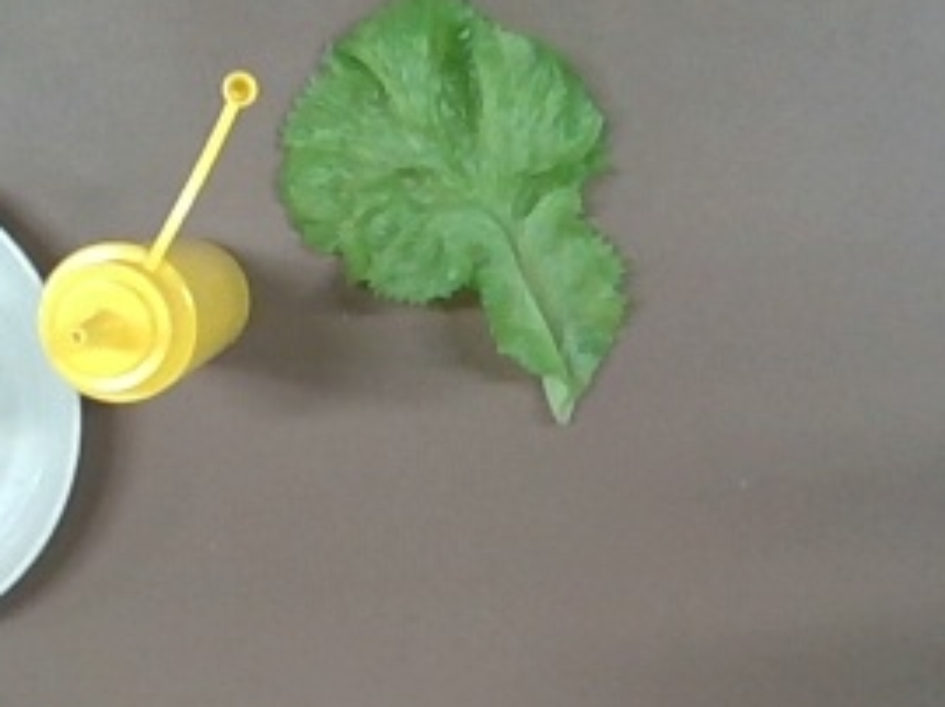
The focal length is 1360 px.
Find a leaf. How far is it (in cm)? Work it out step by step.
Position in the image: (442, 134)
Edge pixels: (318, 73), (622, 280)
Size in the image = √((622 − 318)² + (280 − 73)²) = 368 px
Physical size ≈ 14.1 cm
Distance from the camera = focal length × physical size / size in the image = 1360 × 14.1 / 368 = 52.1 cm
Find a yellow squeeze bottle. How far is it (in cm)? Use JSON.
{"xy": [131, 320], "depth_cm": 39.5}
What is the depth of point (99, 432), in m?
0.550
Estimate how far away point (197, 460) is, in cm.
55.2
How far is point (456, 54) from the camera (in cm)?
50.7
